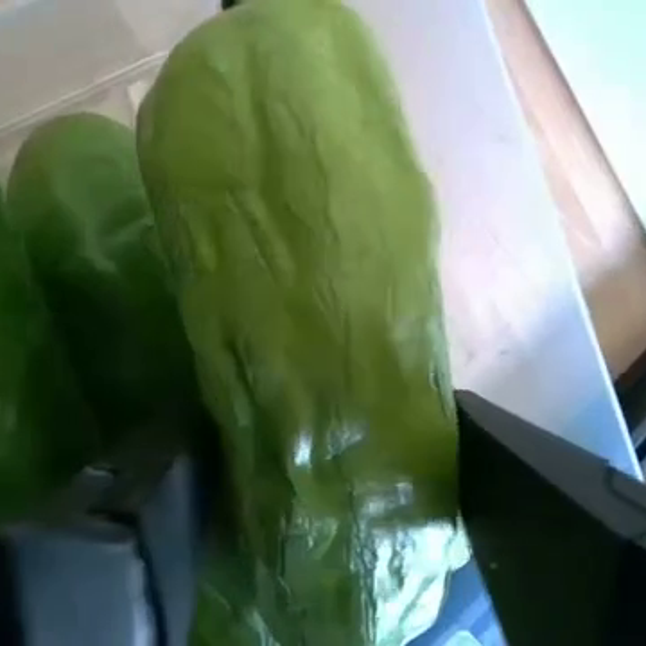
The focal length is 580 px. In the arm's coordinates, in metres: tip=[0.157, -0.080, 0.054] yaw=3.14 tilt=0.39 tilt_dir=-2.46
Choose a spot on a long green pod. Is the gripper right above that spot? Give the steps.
Long green pod: at (302, 341)
Where the gripper would land: (338, 422)
Error right in the image ~ -0.015 m
Error up in the image ~ 0.019 m
Image right, in the arm's axes = (cos(yaw), sin(yaw)) = (cos(3.14), sin(3.14)) = (-1.000, 0.002)
Image up, in the arm's axes = (-sin(yaw), cos(yaw)) = (-0.002, -1.000)
Move = error right * image right + error up * image up = -0.015 * (-1.000, 0.002) + 0.019 * (-0.002, -1.000) = (0.015, -0.019) m
New position = tip + move = (0.157, -0.080) + (0.015, -0.019) = (0.172, -0.099) m
Distance to move = sqrt(0.015**2 + (-0.019)**2) = 0.024 m
Lined up (within 0.02 m)? 0.024 >= 0.02, so no
